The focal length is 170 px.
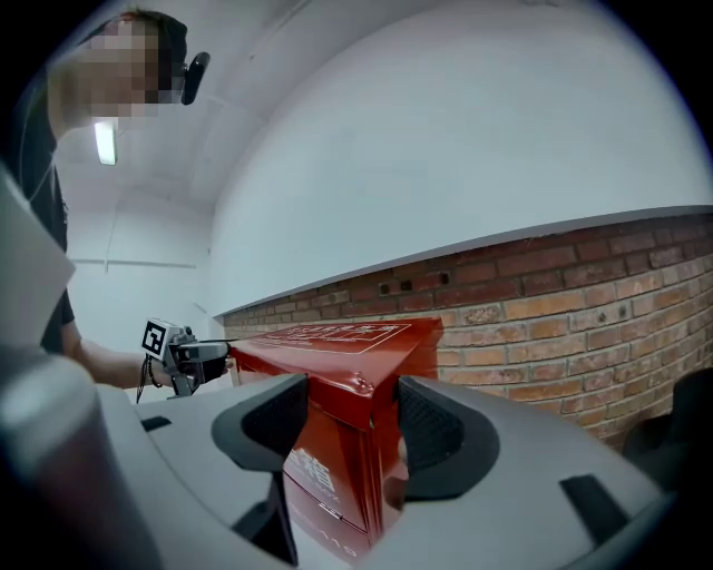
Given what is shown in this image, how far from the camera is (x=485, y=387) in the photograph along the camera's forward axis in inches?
14.59

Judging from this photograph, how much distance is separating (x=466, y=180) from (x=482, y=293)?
0.288 meters

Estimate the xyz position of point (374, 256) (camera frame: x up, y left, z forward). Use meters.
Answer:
(0.080, -0.049, 0.448)

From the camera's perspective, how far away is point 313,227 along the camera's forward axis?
59.8cm

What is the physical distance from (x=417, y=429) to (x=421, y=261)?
471 mm

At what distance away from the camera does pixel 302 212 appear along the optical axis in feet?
2.112

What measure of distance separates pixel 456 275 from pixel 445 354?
0.234 meters

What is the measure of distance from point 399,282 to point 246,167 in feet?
5.555

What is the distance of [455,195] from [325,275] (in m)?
0.433

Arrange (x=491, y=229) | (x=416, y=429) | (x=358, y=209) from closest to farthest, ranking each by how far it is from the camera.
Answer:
(x=416, y=429) → (x=491, y=229) → (x=358, y=209)

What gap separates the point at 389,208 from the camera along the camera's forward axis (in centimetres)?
42.4

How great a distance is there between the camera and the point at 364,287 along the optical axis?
2.003 feet

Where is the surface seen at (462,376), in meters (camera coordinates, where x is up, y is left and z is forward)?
(-0.267, -0.312, 0.412)

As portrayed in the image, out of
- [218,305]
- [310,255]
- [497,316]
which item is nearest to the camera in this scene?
[497,316]

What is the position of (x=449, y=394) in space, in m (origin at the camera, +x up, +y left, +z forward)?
(-0.053, -0.045, 0.068)

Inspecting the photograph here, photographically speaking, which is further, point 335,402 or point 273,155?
point 273,155

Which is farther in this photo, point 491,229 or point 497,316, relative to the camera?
point 497,316

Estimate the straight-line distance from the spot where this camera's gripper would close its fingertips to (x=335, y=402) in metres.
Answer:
0.025

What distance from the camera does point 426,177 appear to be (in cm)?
36.4

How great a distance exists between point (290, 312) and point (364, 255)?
0.627 m

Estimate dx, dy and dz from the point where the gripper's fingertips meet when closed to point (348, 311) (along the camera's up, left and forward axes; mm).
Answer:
(-45, 28, 551)

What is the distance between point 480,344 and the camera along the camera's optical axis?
39.1 cm

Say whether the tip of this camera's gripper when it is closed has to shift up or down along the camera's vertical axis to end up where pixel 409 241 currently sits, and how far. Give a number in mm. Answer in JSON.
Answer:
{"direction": "up", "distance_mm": 164}

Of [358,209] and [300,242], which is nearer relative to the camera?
[358,209]

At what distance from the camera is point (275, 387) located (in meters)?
0.070

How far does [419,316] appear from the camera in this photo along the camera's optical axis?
49.4cm

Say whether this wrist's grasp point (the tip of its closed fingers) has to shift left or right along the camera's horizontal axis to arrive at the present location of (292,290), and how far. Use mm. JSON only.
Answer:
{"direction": "left", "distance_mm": 262}
